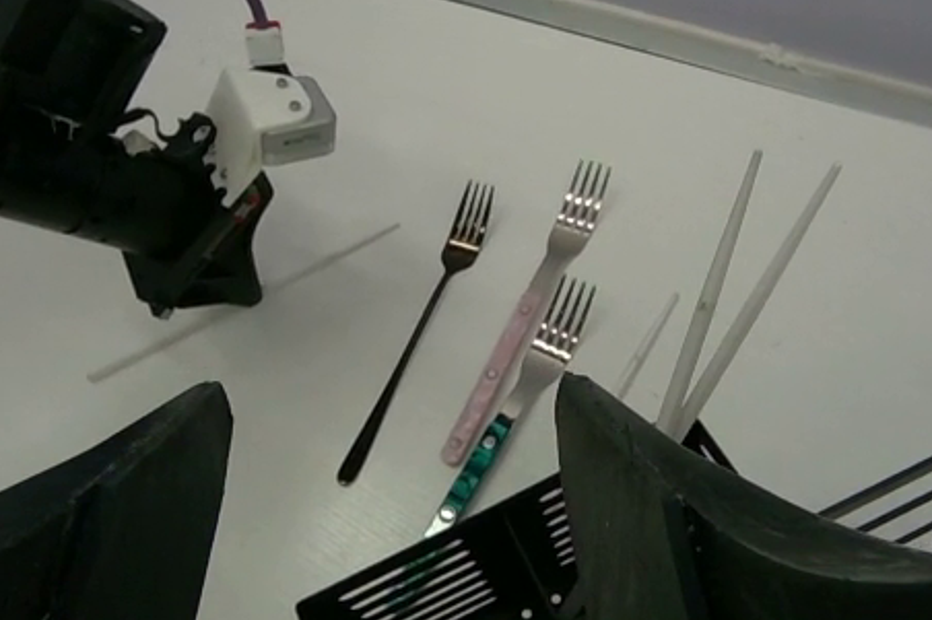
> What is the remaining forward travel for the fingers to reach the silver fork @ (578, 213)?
0.296 metres
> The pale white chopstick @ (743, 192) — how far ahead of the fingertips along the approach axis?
0.289 metres
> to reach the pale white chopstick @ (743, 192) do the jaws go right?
Yes
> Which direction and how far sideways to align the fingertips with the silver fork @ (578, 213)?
Right by 0.109 metres
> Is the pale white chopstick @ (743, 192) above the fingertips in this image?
Yes
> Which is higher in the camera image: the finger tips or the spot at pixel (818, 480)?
The finger tips
